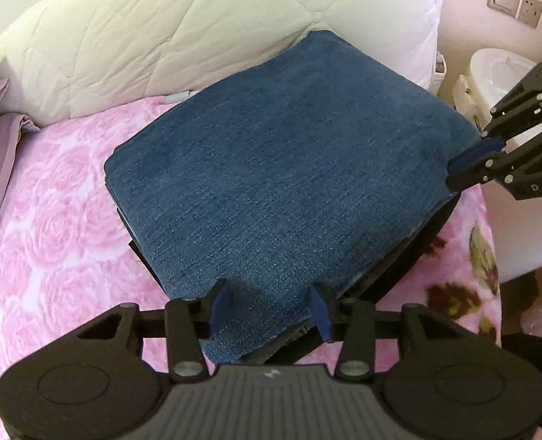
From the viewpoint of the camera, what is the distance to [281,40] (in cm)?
32.6

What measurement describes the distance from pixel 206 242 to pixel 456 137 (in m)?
0.228

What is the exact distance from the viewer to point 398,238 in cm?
17.5

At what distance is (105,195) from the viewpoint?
0.353m

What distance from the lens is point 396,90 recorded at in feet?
0.811

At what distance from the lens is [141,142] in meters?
0.212

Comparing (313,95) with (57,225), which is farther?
(57,225)

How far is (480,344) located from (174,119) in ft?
0.813

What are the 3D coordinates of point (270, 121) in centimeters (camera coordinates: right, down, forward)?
(0.0, -8.1, 22.3)

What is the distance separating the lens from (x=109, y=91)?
0.405 m

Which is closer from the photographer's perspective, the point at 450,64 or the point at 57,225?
the point at 57,225

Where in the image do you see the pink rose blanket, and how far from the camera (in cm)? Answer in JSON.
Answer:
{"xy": [57, 211], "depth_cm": 35.6}

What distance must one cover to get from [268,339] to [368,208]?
0.340ft

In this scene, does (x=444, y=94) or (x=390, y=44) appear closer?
(x=390, y=44)

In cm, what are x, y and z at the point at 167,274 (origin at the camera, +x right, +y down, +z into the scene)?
(-6.5, 3.4, 16.7)

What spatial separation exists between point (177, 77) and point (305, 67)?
0.231 m

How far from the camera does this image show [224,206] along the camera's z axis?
18.4 centimetres

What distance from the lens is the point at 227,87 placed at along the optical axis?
0.238 meters
